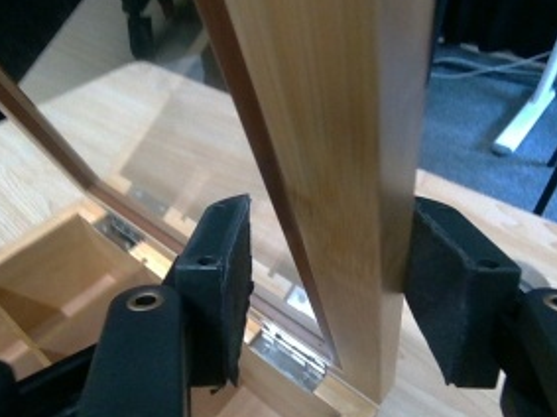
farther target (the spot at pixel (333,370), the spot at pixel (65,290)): The spot at pixel (65,290)
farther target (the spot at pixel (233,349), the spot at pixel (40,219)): The spot at pixel (40,219)
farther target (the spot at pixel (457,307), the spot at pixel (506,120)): The spot at pixel (506,120)
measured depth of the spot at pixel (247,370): 0.238 m
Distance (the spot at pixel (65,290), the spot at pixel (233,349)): 0.263 m
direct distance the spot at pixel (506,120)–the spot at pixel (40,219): 1.578 m
